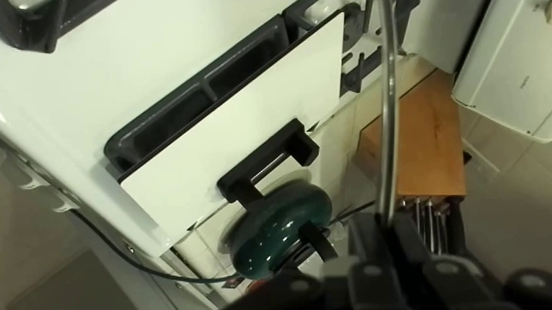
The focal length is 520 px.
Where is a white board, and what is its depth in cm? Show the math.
Position in the image: (244, 127)
Opposite edges: (147, 213), (341, 61)
Size in pixels = sqrt((341 - 147)^2 + (213 - 61)^2) = 246 px
Physical size: about 30.7 cm
Distance from the camera = focal length * physical size / size in pixels = 520 * 30.7 / 246 = 64.9 cm
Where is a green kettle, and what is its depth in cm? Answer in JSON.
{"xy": [276, 227], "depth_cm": 89.8}
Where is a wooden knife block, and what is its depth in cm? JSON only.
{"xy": [429, 134], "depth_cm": 97.6}
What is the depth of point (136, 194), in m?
0.556
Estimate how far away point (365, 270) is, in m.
0.126
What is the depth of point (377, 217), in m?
0.162
